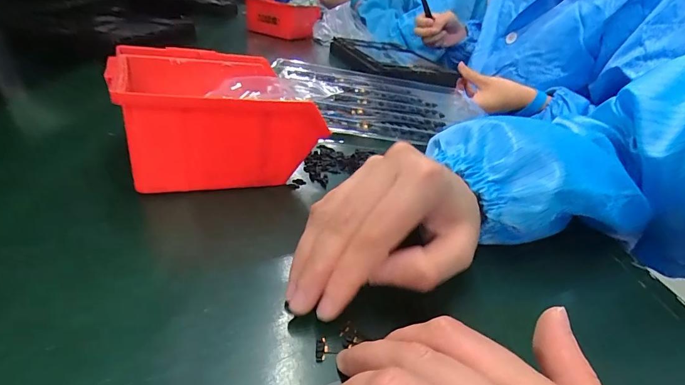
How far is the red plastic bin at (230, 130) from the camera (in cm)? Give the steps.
Opposite edges: (123, 124), (327, 124)
Real size ≈ 15.4 cm
Size in the image = 327 − 123 = 204 px
Focal length ≈ 380 px
Distance = focal length × real size ÷ size in the image = 380 × 15.4 ÷ 204 = 28.7 cm
